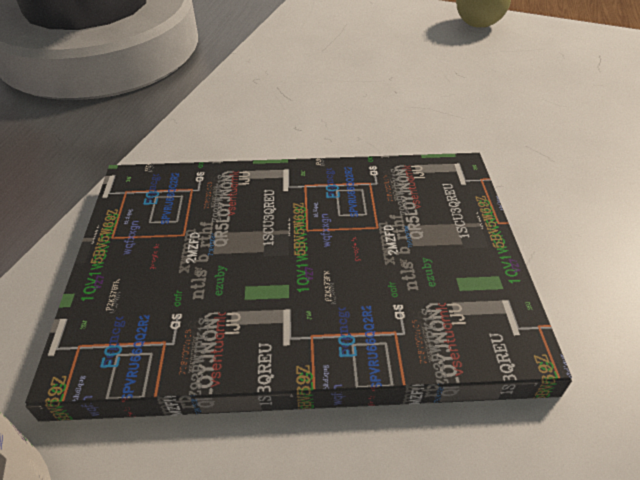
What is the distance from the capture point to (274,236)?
24.4 centimetres

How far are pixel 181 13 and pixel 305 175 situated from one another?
0.175 meters

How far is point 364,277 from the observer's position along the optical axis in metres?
0.227

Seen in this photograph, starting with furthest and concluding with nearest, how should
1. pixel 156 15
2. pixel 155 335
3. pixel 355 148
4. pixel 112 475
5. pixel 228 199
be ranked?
1. pixel 156 15
2. pixel 355 148
3. pixel 228 199
4. pixel 155 335
5. pixel 112 475

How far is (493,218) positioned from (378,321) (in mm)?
82

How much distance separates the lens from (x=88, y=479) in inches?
7.21

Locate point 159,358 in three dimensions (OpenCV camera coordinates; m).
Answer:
(-0.060, 0.044, 0.201)

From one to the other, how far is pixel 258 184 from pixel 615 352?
17.5 centimetres

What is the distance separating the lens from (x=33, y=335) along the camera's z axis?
22.3 centimetres

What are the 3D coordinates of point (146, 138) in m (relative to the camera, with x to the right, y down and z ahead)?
(-0.103, -0.060, 0.318)

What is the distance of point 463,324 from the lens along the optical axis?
21.0 centimetres

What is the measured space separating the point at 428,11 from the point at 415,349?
329mm

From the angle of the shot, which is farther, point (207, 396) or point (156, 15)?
point (156, 15)

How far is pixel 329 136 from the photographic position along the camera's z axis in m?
0.318

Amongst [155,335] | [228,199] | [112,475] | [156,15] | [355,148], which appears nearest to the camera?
[112,475]

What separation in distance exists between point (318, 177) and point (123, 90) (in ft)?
0.540

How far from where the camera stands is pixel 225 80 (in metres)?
0.363

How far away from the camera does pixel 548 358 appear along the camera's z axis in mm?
199

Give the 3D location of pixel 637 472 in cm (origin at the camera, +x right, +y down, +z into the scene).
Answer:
(10.9, 8.0, 18.4)

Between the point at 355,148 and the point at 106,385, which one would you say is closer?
the point at 106,385

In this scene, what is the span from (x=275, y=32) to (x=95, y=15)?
5.12 inches

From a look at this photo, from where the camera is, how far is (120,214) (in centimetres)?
25.4
